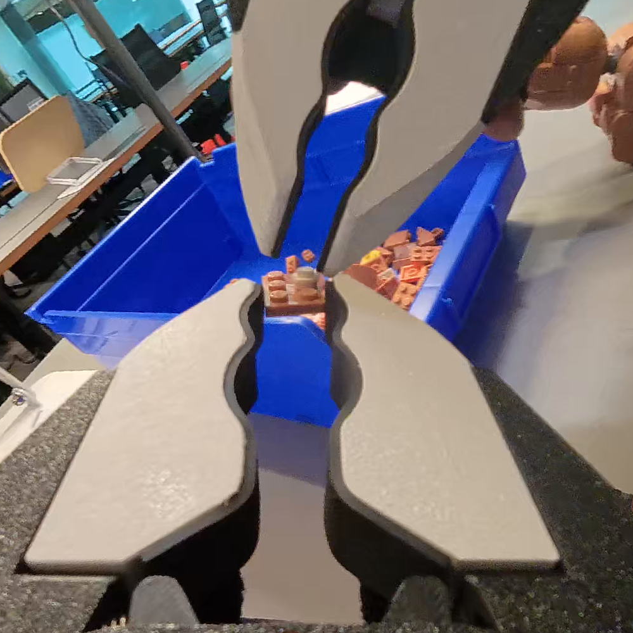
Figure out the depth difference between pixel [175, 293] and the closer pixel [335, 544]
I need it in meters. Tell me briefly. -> 0.386 metres more distance.
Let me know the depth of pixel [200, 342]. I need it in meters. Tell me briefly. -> 0.100 metres, roughly.
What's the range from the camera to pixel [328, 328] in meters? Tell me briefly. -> Close to 0.122 metres.
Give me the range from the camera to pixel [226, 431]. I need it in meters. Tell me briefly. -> Somewhere near 0.081 metres.
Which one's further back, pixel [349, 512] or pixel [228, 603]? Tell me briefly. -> My answer is pixel [228, 603].
